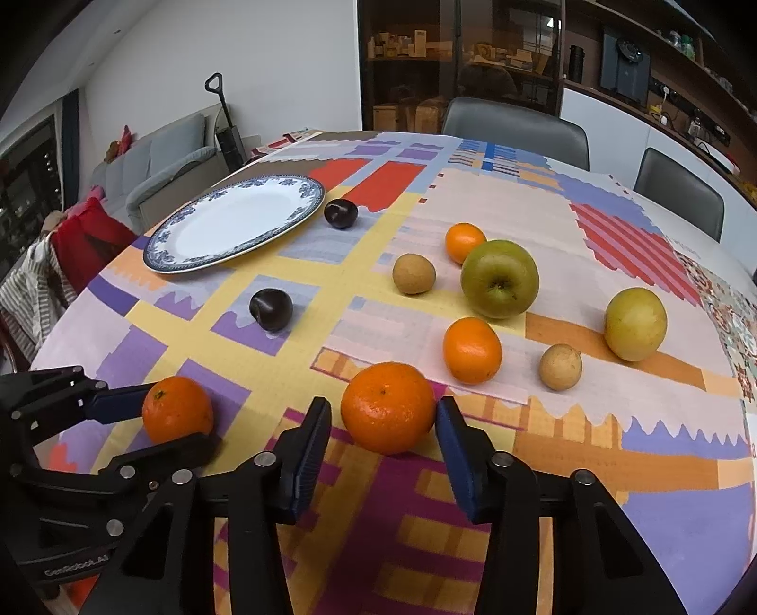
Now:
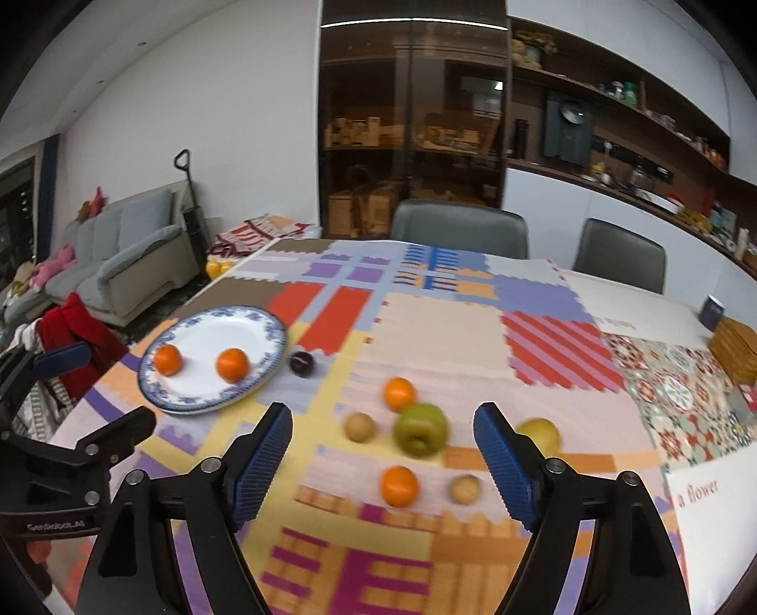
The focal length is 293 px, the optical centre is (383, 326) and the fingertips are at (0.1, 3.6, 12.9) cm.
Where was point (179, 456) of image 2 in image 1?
[173, 324]
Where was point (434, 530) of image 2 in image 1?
[517, 426]
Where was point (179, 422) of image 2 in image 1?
[182, 286]
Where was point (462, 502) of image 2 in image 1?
[555, 385]
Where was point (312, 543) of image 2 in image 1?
[331, 436]
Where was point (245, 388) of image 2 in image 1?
[267, 237]
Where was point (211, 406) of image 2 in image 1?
[219, 258]
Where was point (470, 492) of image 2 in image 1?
[572, 365]
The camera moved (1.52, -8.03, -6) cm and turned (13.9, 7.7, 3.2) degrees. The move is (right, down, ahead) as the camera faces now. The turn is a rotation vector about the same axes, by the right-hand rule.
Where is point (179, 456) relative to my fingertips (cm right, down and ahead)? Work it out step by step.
Same point in image 1: (173, 324)
Lens distortion: too large to triangulate
Estimated depth ≈ 21.6 cm
Right of the camera ≈ -20.2 cm
Down from the camera ≈ 12.9 cm
Offset = (right, down, depth) - fingertips = (-20.2, 12.9, 21.6) - (0.1, 3.6, 12.9) = (-20.3, 9.3, 8.7) cm
Would closing now pinch that exact spot? no
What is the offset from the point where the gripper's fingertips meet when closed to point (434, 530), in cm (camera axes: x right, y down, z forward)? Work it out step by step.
Same point in image 1: (517, 426)
Lens distortion: noticeable, but triangulation still works here
With the camera's turn undone = (517, 426) rotated by (-13.9, -7.7, -3.2) degrees = (492, 498)
Shift in x = 492 - 434 = 58 px
Pixels from centre = 492 - 383 = 109 px
Depth = (focal length × move right - pixels from centre × move ahead) / shift = (293 × 1.52 - 109 × (-6)) / 58 = (445.36 - (-654)) / 58 = 1099.36 / 58 = 19.0 cm
Right of the camera ≈ 4.1 cm
Down from the camera ≈ 16.4 cm
Offset = (right, down, depth) - fingertips = (4.1, 16.4, 19.0) - (0.1, 3.6, 12.9) = (4.0, 12.8, 6.1) cm
Would closing now pinch that exact spot? no
